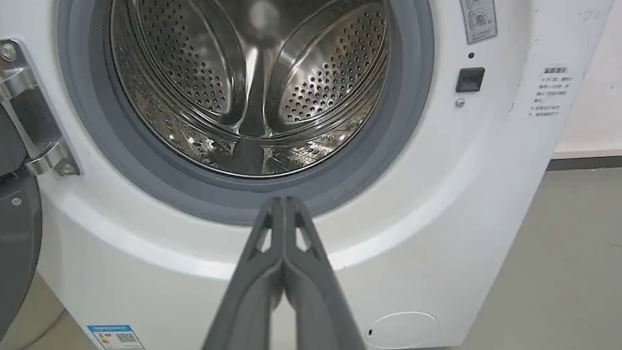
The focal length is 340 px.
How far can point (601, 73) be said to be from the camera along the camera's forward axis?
876 millimetres

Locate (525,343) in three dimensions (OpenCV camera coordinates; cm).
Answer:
(38.4, 30.2, 61.0)

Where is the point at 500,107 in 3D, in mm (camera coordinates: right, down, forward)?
(181, -64, 337)

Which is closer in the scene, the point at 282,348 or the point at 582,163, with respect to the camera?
the point at 282,348

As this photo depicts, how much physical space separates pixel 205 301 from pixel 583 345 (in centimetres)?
66.1

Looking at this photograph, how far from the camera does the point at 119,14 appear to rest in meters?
0.330

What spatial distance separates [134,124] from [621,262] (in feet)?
3.269

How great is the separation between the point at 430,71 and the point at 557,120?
0.136 metres

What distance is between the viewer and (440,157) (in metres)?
0.376

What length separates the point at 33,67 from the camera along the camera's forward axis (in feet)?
0.957

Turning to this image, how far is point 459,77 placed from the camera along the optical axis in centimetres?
32.6

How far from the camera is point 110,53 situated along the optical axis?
0.351 m

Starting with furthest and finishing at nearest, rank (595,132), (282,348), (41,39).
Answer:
(595,132)
(282,348)
(41,39)

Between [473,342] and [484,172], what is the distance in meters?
0.408

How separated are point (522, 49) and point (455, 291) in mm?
329

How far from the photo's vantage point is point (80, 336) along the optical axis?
0.624 meters

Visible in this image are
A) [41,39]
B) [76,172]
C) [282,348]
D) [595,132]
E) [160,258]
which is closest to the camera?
[41,39]

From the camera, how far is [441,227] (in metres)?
0.407

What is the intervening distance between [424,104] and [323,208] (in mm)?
158

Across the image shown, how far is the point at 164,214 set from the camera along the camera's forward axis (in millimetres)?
401

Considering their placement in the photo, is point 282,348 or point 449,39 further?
point 282,348

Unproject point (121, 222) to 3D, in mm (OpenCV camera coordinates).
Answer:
(-233, 59, 402)

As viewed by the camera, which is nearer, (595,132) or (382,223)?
(382,223)
